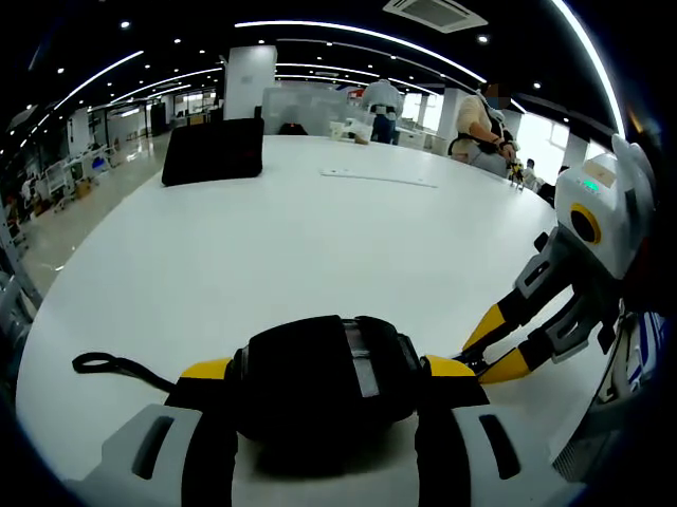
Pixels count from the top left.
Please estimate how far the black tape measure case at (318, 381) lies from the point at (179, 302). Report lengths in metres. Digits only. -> 0.178
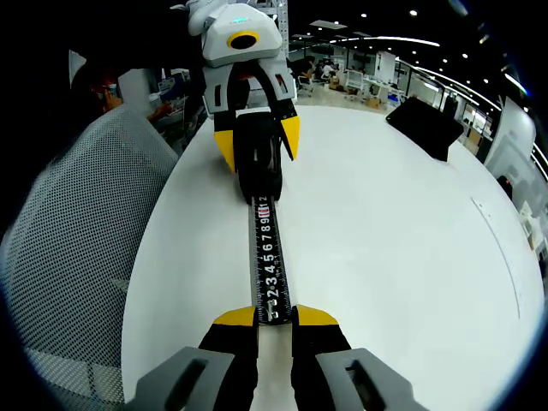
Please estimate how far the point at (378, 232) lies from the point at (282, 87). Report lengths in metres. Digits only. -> 0.187
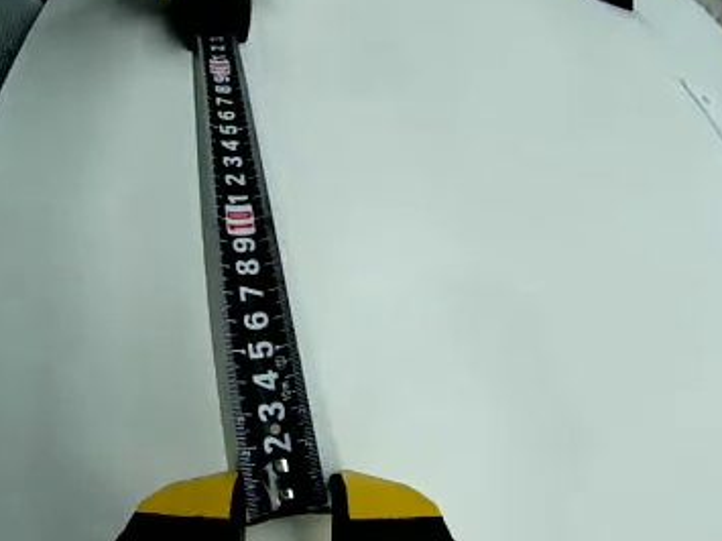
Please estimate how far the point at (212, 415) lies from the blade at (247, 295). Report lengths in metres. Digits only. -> 0.043
